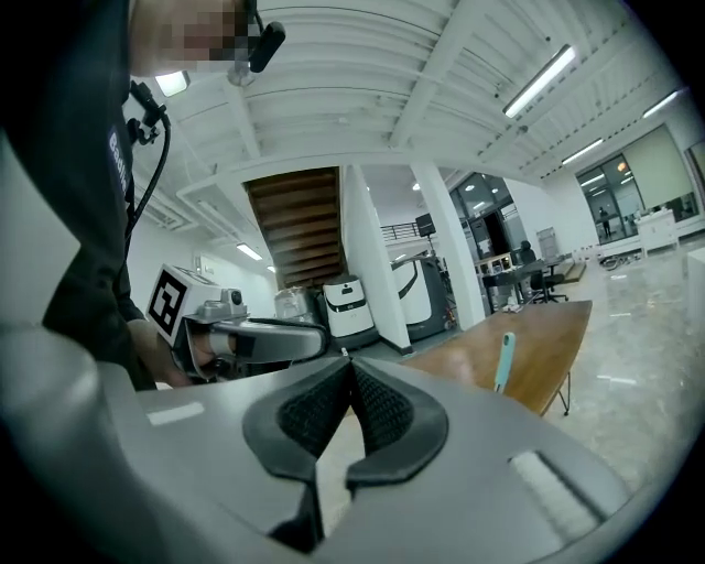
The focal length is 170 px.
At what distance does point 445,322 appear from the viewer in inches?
76.00

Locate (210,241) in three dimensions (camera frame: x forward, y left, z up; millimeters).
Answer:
(2569, 2708, 617)

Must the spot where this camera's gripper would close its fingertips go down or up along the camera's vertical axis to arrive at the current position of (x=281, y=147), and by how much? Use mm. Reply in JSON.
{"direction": "up", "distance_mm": 1440}

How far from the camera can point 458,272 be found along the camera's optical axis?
1704 mm

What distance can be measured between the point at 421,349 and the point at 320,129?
261.8 centimetres

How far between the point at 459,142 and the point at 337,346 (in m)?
3.508

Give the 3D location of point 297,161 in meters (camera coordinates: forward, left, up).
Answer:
(1.551, 0.600, 1.220)

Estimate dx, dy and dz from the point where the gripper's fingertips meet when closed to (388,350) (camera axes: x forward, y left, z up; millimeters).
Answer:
(1774, -426, -871)

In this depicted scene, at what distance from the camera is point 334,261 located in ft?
10.622

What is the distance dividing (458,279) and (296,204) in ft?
7.600

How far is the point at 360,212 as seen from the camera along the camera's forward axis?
1.960 metres

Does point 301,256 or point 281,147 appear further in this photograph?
point 301,256

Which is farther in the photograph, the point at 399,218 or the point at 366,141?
the point at 399,218

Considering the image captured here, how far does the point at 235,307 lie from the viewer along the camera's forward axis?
0.557ft

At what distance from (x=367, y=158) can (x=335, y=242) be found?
157.3 cm

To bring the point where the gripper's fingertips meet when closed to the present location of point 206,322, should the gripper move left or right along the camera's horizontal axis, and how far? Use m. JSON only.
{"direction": "left", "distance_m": 0.129}

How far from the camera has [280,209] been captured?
2.191 meters

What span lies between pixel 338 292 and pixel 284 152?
71.24 inches

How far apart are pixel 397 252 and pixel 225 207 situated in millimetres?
5378

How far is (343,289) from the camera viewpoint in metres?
2.268

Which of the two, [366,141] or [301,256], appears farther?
[301,256]

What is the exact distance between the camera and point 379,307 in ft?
6.754

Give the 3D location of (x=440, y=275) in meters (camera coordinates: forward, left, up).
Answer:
(2.099, -1.167, -0.023)

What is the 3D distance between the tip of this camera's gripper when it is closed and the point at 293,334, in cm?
5.8

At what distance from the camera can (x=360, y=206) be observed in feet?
6.305

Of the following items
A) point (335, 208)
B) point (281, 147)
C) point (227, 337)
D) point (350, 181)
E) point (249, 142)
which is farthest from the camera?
point (335, 208)

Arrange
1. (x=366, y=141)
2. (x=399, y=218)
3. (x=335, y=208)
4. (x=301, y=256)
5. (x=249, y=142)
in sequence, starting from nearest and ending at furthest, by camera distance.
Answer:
(x=249, y=142) < (x=366, y=141) < (x=335, y=208) < (x=301, y=256) < (x=399, y=218)
